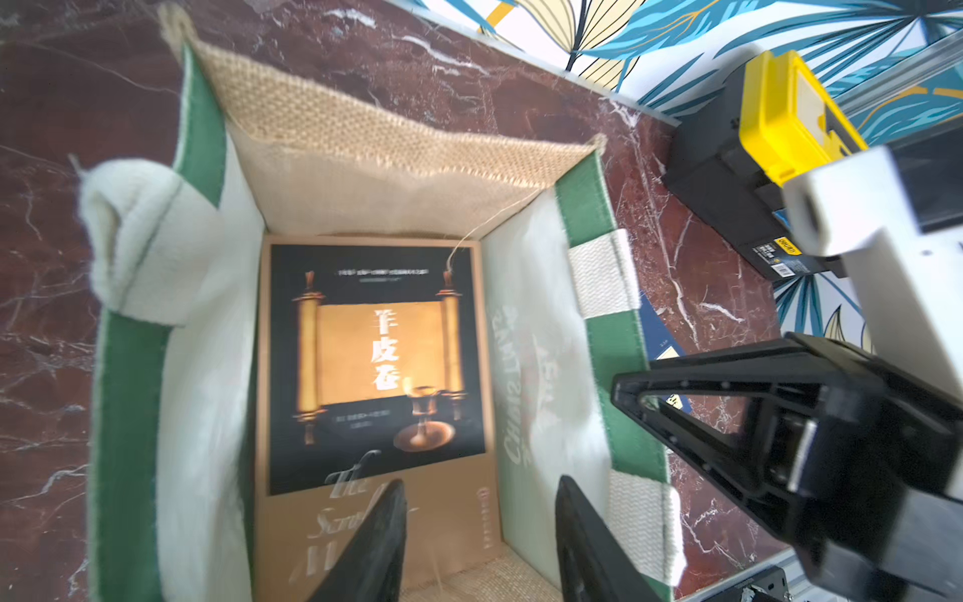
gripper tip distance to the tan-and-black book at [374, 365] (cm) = 14.3
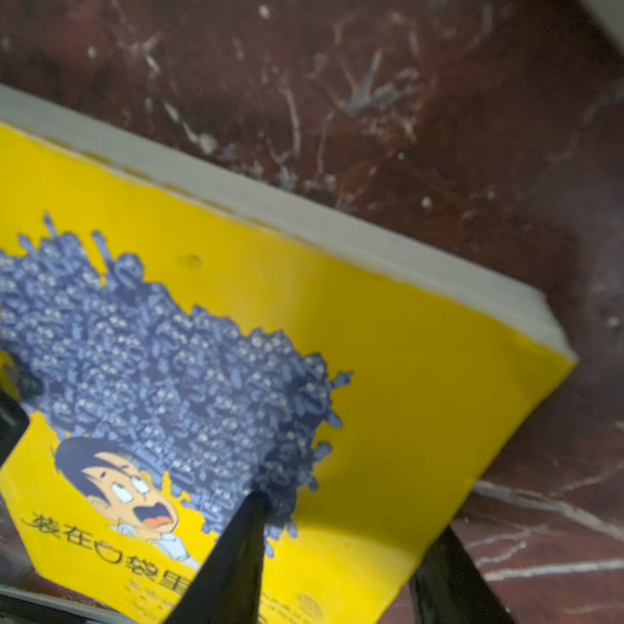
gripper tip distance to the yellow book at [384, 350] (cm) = 5.6
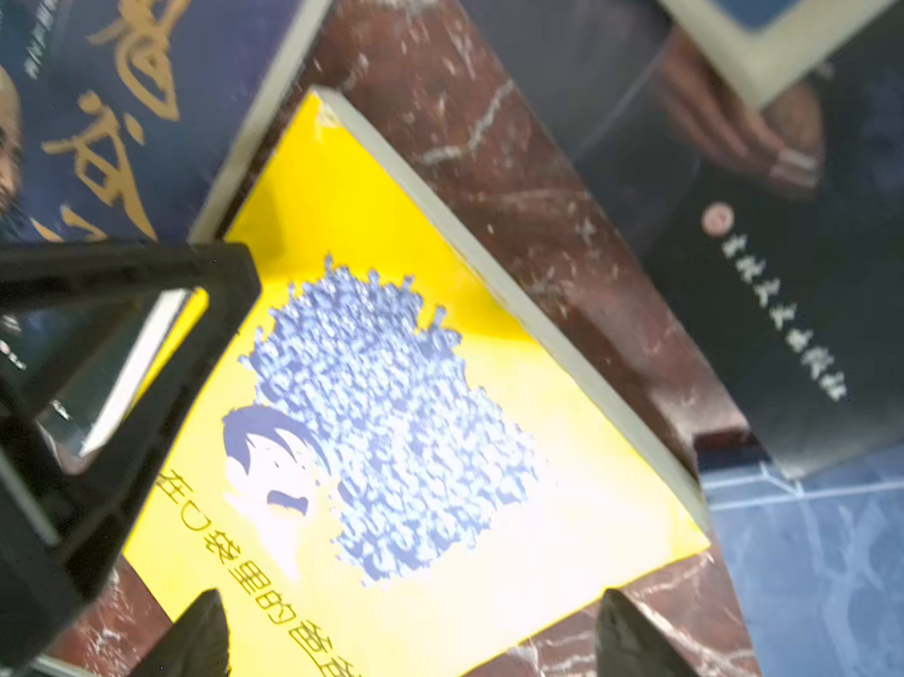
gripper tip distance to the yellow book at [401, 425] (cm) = 6.3
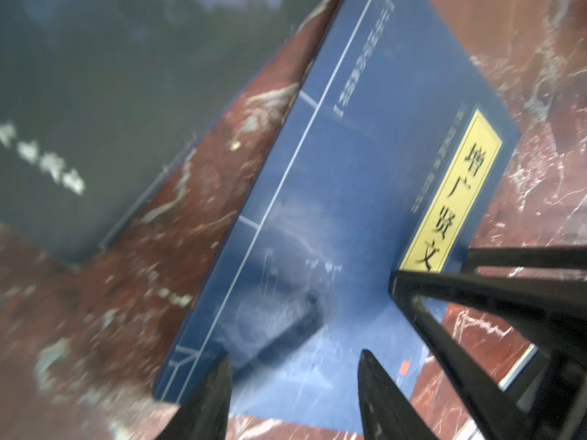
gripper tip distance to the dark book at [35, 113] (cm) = 11.2
